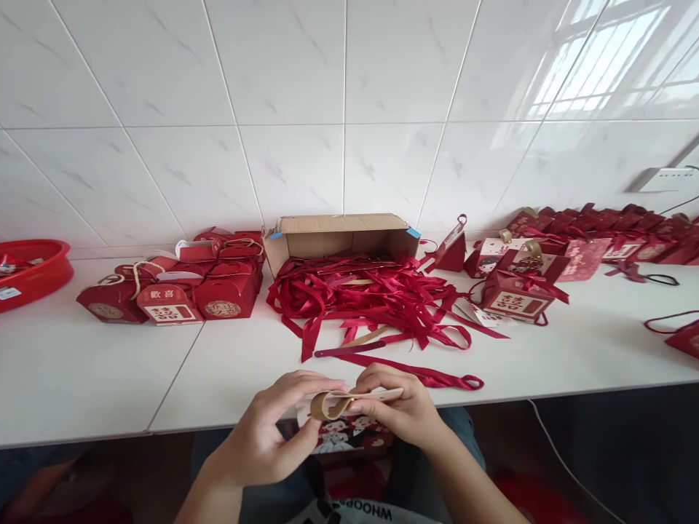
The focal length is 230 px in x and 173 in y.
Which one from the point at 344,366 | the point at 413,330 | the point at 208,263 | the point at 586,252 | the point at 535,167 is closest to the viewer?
the point at 344,366

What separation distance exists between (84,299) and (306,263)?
0.471 m

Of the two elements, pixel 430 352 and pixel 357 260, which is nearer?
pixel 430 352

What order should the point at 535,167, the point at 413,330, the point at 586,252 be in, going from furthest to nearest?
the point at 535,167
the point at 586,252
the point at 413,330

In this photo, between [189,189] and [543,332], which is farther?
[189,189]

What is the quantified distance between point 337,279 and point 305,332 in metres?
0.168

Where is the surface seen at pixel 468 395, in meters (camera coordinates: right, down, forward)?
(0.185, 0.277, 0.373)

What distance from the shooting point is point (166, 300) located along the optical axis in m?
0.418

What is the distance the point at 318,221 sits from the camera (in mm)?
522

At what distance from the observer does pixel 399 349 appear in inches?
16.90

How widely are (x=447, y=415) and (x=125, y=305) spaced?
76.7 cm

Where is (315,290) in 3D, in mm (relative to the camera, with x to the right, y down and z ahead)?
(-75, 83, 496)

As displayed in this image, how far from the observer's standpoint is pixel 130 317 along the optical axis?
0.453m

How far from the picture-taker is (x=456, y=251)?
66.7cm

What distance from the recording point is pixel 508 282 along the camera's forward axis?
0.493 m

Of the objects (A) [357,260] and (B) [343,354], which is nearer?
(B) [343,354]

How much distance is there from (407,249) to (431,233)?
275mm

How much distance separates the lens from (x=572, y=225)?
0.750 meters

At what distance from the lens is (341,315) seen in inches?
19.67

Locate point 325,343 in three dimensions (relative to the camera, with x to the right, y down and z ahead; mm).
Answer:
(-48, 205, 437)

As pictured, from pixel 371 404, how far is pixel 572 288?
0.697 meters

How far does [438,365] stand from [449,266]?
388mm

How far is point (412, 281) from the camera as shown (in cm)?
56.2
